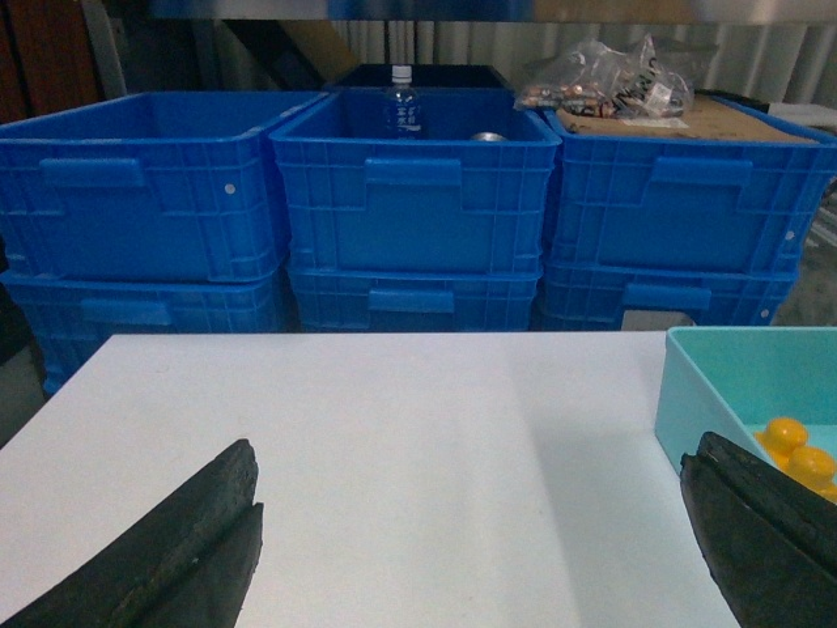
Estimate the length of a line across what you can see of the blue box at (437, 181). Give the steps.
True size ≈ 28.7 cm
Opposite edges: (285, 181), (546, 181)
Apparent size = 546 − 285 = 261 px
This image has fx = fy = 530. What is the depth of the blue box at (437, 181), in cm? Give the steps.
Depth = focal length × true size / apparent size = 530 × 28.7 / 261 = 58.3 cm
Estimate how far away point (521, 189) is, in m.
0.581
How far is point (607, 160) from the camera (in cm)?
60.0
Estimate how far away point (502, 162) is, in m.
0.565
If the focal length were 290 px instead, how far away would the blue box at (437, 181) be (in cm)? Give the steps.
Depth = focal length × true size / apparent size = 290 × 28.7 / 261 = 31.9 cm
